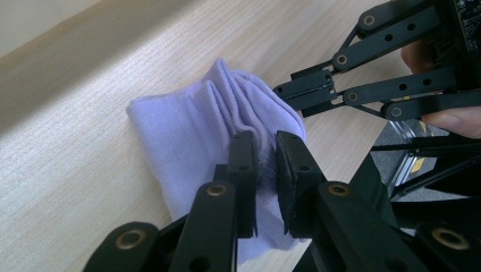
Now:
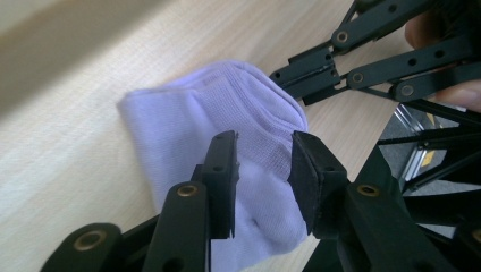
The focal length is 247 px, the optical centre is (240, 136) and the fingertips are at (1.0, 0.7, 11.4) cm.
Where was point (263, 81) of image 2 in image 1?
[266, 91]
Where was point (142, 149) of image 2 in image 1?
[148, 150]
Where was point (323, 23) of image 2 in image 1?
[326, 37]
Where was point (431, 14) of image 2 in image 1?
[424, 43]
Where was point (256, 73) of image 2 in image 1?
[260, 84]
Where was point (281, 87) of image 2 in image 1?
[282, 99]
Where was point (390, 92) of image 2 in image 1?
[382, 111]
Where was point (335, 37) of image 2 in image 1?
[335, 59]
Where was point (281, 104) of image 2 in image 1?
[282, 113]
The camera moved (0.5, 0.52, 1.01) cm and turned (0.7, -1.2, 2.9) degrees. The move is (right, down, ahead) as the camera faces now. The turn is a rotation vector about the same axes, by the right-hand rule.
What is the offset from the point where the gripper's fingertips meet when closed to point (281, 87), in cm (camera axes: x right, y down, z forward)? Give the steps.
Same point in image 1: (282, 99)
Lens distortion: small
Corrected for the turn = (282, 99) rotated by (-0.7, 1.2, -2.9) degrees = (285, 100)
Disparity in y = 100 - 87 = 13 px
Pixels from centre = 100 - 136 = -36 px
Depth = (focal length * move down - pixels from centre * move ahead) / disparity = (247 * 0.52 - (-36) * 1.01) / 13 = (128.44 - (-36.36)) / 13 = 164.8 / 13 = 12.7 cm
Right of the camera = (x - centre x) * depth / focal length = (281 - 240) * 12.7 / 247 = 2.1 cm
Down from the camera = (y - centre y) * depth / focal length = (87 - 136) * 12.7 / 247 = -2.5 cm
From the fingertips = (right, down, depth) - fingertips = (2.1, -2.5, 12.7) - (1.0, 0.7, 11.4) = (1.1, -3.2, 1.3) cm
Between the fingers? no
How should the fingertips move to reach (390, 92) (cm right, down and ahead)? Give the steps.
Same point in image 1: (382, 111)
Lens distortion: small
Corrected for the turn = (382, 111) rotated by (-0.7, 1.2, -2.9) degrees = (387, 106)
Disparity in y = 106 - 92 = 14 px
Pixels from centre = 106 - 136 = -30 px
Depth = (focal length * move down - pixels from centre * move ahead) / disparity = (247 * 0.52 - (-30) * 1.01) / 14 = (128.44 - (-30.3)) / 14 = 158.74 / 14 = 11.3 cm
Right of the camera = (x - centre x) * depth / focal length = (390 - 240) * 11.3 / 247 = 6.9 cm
Down from the camera = (y - centre y) * depth / focal length = (92 - 136) * 11.3 / 247 = -2.0 cm
From the fingertips = (right, down, depth) - fingertips = (6.9, -2.0, 11.3) - (1.0, 0.7, 11.4) = (5.9, -2.7, -0.1) cm
Between the fingers? no
